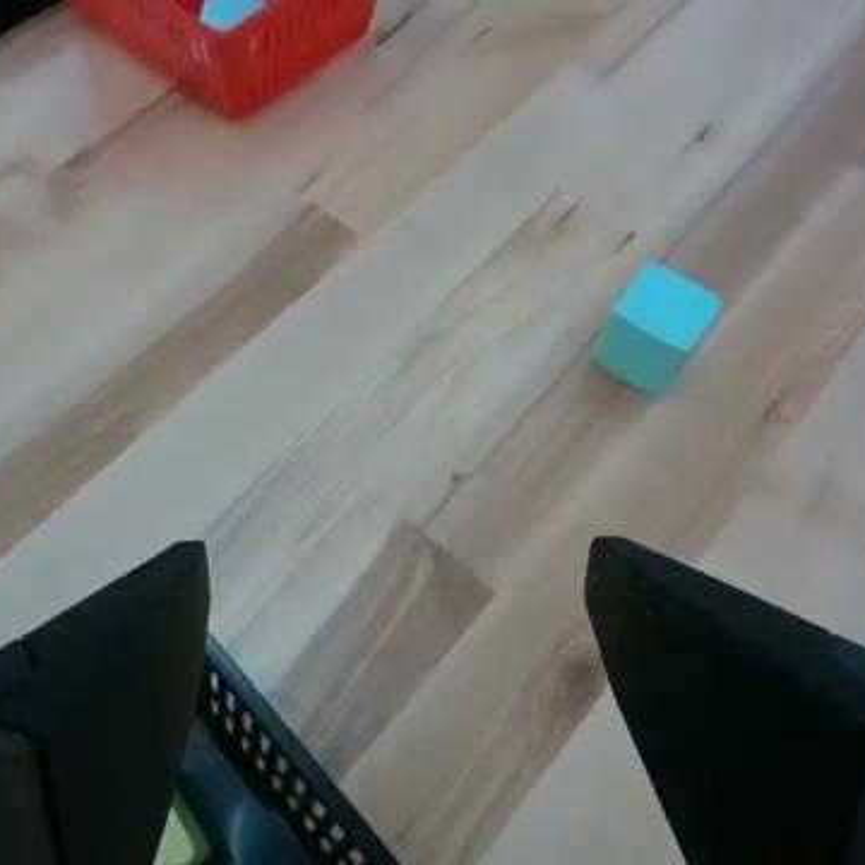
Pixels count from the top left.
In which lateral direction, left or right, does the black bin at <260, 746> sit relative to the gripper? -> For the black bin at <260, 746>, it's left.
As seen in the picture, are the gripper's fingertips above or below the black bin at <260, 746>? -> The gripper's fingertips appear above the black bin at <260, 746> in the picture.
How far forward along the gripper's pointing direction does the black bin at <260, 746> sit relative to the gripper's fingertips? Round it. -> 7 cm from the fingertips.
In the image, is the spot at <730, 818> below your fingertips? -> Yes.
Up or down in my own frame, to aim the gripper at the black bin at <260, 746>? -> It's down.
